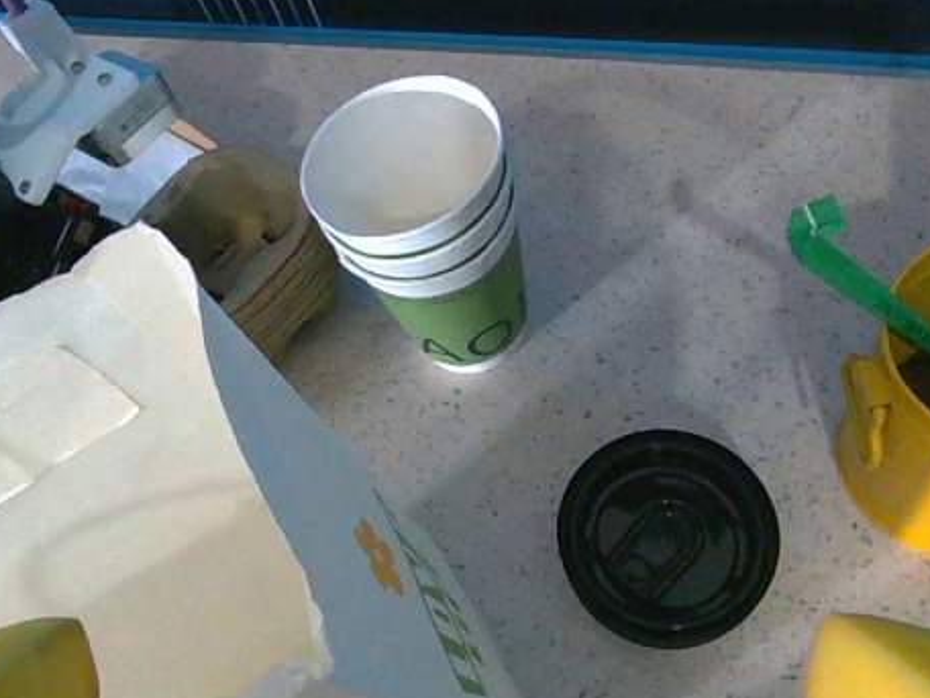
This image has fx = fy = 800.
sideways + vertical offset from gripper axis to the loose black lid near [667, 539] 9.9 cm to the right / 15.1 cm down
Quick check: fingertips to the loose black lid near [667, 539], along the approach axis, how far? 21.0 cm
